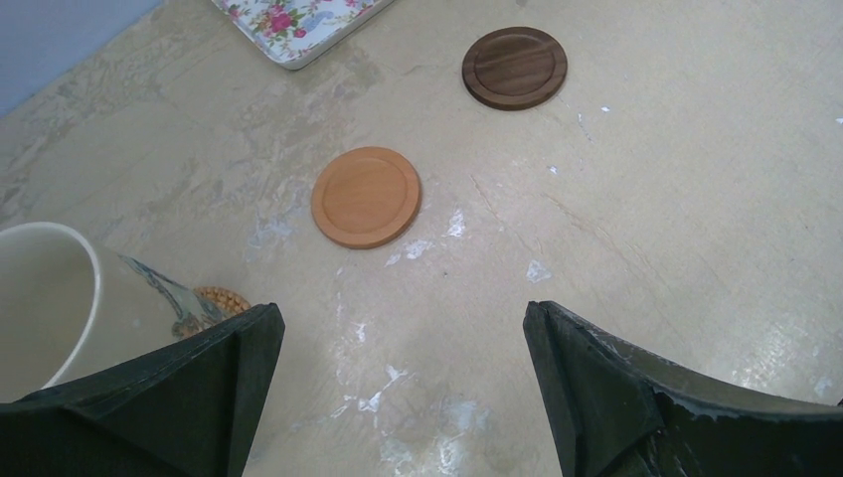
So in this frame, is the cream printed cup @ (94, 310) off to the left or the right of the gripper?
Left
Looking from the floral tray @ (293, 29) in the image, is the cream printed cup @ (94, 310) up or down?
Down
In which horizontal direction in the image should the gripper be moved to line up with the floral tray @ (293, 29)?
Left
Does sliding the floral tray @ (293, 29) across to the cream printed cup @ (94, 310) bring it closer to the camera or take it farther from the camera?
Closer
